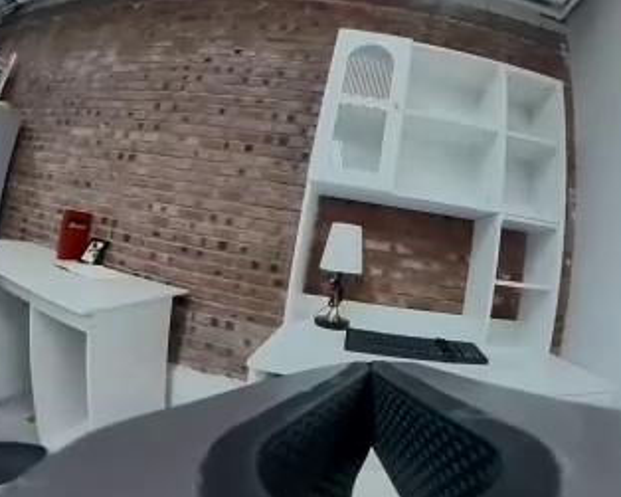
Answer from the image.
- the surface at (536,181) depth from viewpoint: 41.8 inches
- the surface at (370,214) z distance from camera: 51.1 inches
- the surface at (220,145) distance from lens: 54.9 inches
